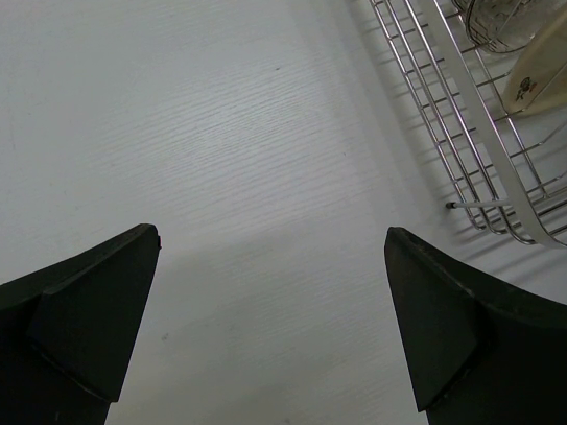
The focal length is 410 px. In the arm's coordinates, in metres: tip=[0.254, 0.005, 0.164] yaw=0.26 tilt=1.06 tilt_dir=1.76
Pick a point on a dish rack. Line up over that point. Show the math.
Dish rack: pixel (536, 180)
Spot straight below the gripper: (251, 249)
Offset right in the picture ≈ 0.232 m
Offset up in the picture ≈ 0.058 m
Picture right, in the arm's axes = (cos(yaw), sin(yaw)) = (cos(0.26), sin(0.26)) = (0.966, 0.257)
Picture up, in the arm's axes = (-sin(yaw), cos(yaw)) = (-0.257, 0.966)
Move = offset right * picture right + offset up * picture up = 0.232 * (0.966, 0.257) + 0.058 * (-0.257, 0.966) = (0.209, 0.116) m
New position = tip + move = (0.254, 0.005) + (0.209, 0.116) = (0.463, 0.121) m
Length of the move = sqrt(0.209^2 + 0.116^2) = 0.239 m
Lined up already (within 0.02 m)? 0.239 >= 0.02, so no
